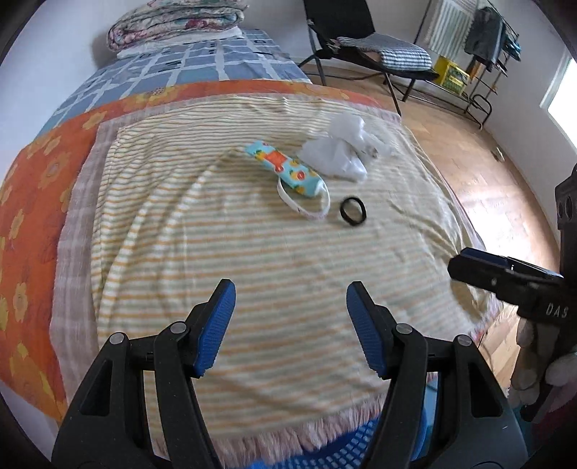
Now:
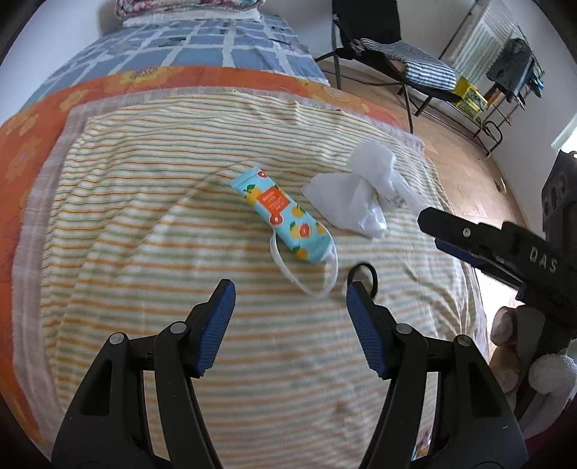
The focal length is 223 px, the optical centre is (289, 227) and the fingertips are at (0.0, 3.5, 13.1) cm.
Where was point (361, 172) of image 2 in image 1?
[339, 135]
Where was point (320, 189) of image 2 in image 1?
[310, 151]
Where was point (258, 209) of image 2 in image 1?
[266, 163]
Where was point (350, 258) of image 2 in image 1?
[340, 195]
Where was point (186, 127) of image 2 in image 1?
[203, 124]
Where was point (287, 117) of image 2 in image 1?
[279, 109]
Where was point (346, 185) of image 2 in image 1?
[328, 146]
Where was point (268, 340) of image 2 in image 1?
[283, 253]
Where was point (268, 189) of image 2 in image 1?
[271, 152]
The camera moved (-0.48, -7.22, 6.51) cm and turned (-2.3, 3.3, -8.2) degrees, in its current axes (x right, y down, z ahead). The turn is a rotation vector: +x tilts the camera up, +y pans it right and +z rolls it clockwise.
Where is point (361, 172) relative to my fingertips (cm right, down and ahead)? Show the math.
In image 1: (339, 135)
Lens distortion: too large to triangulate
Estimated depth ≈ 21.8 cm
Right of the camera ≈ 7.5 cm
Down from the camera ≈ -5.8 cm
Offset = (right, down, depth) − fingertips = (7.5, -5.8, 21.8) − (0.0, 3.5, 13.1) = (7.5, -9.3, 8.7) cm
Would the fingertips close on that exact spot? no
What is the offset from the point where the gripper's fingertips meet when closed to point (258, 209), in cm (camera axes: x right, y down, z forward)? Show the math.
In image 1: (266, 163)
Lens distortion: small
Corrected for the turn = (266, 163) rotated by (2.3, -3.3, 8.2) degrees = (263, 149)
Shift in y = 149 − 209 = -60 px
Pixels from centre = 149 − 227 = -78 px
Depth = (focal length × move down − pixels from centre × move ahead) / shift = (223 × (-7.22) − (-78) × 6.51) / (-60) = (-1610.06 − (-507.78)) / (-60) = -1102.28 / (-60) = 18.4 cm
Right of the camera = (x − centre x) × depth / focal length = (258 − 289) × 18.4 / 223 = -2.6 cm
Down from the camera = (y − centre y) × depth / focal length = (209 − 227) × 18.4 / 223 = -1.5 cm
Offset = (right, down, depth) − fingertips = (-2.6, -1.5, 18.4) − (0.0, 3.5, 13.1) = (-2.6, -5.0, 5.3) cm
Would the fingertips close on that exact spot? no
